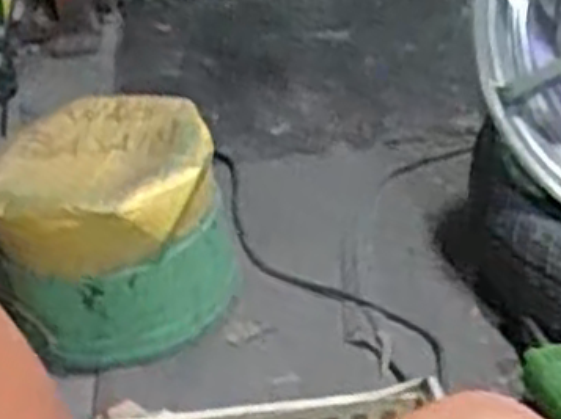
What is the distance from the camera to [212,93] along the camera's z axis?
1.73 m

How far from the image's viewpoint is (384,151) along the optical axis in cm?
154.5

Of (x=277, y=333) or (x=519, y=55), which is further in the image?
(x=277, y=333)

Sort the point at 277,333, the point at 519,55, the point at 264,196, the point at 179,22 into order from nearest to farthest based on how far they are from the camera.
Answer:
the point at 519,55 < the point at 277,333 < the point at 264,196 < the point at 179,22

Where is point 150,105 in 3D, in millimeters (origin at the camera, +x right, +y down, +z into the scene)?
(-144, -115, 1231)

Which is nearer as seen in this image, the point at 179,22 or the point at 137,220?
the point at 137,220

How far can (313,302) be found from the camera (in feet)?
4.05

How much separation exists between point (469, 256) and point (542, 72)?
22.7cm

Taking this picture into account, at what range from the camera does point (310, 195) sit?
143.3cm

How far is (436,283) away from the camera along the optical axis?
1275mm

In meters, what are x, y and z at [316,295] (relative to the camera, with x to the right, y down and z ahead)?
(0.041, 0.096, 1.247)

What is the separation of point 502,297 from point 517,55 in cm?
26.9

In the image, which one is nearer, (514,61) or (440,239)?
(514,61)

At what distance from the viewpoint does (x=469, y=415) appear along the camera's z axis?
0.50 metres

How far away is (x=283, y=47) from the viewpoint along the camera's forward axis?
1.85m

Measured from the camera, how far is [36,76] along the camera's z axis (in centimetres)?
177.5

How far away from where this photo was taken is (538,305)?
1.13 m

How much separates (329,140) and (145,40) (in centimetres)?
45.7

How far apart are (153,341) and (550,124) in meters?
0.48

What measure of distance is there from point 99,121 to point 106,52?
0.69m

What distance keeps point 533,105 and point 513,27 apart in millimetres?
132

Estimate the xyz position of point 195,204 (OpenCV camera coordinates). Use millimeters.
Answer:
(-88, -5, 1163)

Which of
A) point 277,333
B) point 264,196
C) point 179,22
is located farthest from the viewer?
point 179,22
